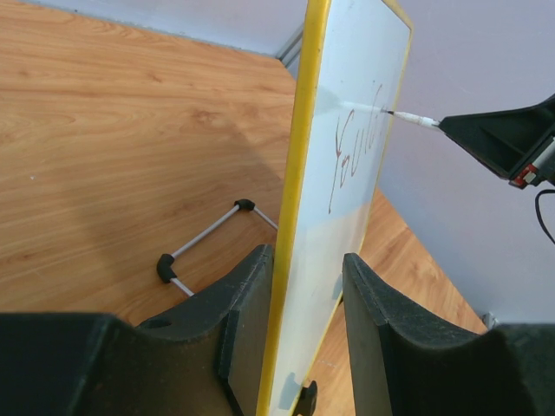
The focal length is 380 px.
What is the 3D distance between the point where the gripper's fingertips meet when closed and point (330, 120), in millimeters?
56

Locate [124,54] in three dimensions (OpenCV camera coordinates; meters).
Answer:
(-0.174, -0.176, 0.443)

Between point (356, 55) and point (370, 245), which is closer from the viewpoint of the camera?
point (356, 55)

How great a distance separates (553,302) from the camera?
0.695 metres

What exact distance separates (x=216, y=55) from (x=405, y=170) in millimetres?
442

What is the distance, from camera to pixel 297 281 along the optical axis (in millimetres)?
169

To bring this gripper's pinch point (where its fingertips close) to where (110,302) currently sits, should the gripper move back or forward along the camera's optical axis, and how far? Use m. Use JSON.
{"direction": "forward", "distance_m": 0.116}

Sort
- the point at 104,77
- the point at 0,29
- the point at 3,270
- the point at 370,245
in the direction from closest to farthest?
the point at 3,270, the point at 0,29, the point at 104,77, the point at 370,245

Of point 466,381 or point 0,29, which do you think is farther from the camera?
point 0,29

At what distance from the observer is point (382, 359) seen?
63mm

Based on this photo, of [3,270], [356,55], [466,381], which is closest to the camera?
[466,381]

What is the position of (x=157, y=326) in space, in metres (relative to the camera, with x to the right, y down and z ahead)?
(-0.023, 0.023, 0.073)

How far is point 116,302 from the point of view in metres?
0.268

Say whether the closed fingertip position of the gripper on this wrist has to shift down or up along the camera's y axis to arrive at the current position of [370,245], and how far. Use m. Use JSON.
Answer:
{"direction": "down", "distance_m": 0.039}

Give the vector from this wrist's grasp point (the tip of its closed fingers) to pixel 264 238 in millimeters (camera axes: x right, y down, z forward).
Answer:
(-25, 14, 268)

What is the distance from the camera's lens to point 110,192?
31.9 cm

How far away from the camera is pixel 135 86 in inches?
16.65

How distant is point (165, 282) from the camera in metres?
0.301

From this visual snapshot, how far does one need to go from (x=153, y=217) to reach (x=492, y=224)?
664 millimetres

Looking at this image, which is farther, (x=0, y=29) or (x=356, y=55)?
(x=0, y=29)

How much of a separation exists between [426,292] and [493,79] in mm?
413

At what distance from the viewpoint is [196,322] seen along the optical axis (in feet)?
0.248

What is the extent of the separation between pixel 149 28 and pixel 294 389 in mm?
520

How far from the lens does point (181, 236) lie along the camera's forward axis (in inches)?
13.47

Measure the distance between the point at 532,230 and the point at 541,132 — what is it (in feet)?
1.552

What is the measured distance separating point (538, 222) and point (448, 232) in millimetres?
169

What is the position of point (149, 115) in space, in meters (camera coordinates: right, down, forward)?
(-0.135, -0.098, 0.410)
